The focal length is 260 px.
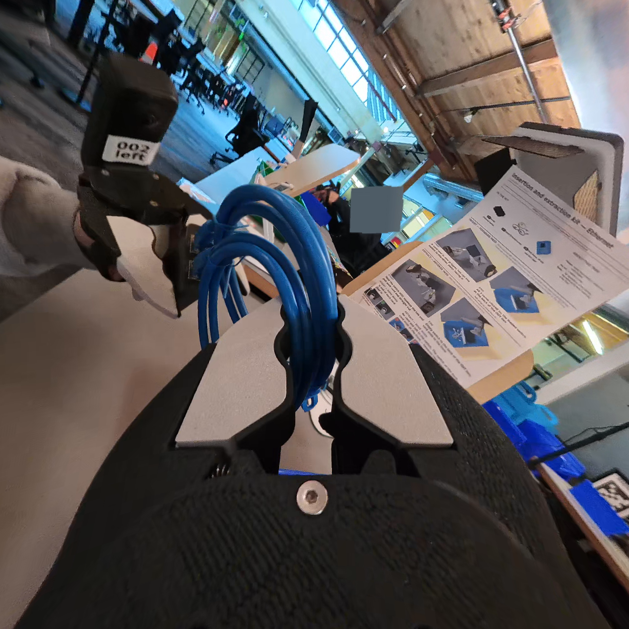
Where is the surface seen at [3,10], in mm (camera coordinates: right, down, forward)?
(-1795, -1753, 1525)

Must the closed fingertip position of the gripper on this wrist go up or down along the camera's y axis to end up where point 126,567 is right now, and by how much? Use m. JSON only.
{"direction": "down", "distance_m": 0.048}

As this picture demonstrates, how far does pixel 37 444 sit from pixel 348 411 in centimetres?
30.3

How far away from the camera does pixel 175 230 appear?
252mm

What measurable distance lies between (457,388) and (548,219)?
1.931 feet

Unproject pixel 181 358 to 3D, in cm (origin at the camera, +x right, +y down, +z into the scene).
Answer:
(-19.5, 6.4, 38.6)

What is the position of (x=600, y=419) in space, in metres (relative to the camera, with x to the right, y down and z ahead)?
(3.072, 1.122, 2.830)

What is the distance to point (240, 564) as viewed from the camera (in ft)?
0.137

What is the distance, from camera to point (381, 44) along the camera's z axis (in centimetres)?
457.6

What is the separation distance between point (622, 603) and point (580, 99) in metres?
2.511

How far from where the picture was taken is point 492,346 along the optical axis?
0.485m

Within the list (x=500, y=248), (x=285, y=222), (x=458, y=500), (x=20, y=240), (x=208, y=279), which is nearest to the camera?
(x=458, y=500)

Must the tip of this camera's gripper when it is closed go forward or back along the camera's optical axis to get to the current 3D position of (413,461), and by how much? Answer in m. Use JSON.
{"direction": "back", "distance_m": 0.085}

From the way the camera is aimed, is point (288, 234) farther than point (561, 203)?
No

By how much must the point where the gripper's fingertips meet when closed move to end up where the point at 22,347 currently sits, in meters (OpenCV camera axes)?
(-0.289, 0.041, 0.117)

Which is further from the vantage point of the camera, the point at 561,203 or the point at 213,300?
the point at 561,203

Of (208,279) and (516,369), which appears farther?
(516,369)

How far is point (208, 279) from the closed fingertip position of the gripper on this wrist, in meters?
0.060

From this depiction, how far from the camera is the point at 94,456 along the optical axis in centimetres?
24.7

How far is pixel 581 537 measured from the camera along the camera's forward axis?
3.686 ft

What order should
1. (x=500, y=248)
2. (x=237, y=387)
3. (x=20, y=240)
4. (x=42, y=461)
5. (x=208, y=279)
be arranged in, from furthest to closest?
(x=500, y=248) > (x=20, y=240) > (x=42, y=461) > (x=208, y=279) > (x=237, y=387)

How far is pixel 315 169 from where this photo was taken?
1.908 ft

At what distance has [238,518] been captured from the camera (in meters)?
0.047

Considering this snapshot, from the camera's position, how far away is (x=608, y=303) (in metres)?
3.149

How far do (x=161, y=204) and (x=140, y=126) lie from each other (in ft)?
0.182

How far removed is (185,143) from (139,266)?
4.167 metres

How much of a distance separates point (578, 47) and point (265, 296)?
7.455 ft
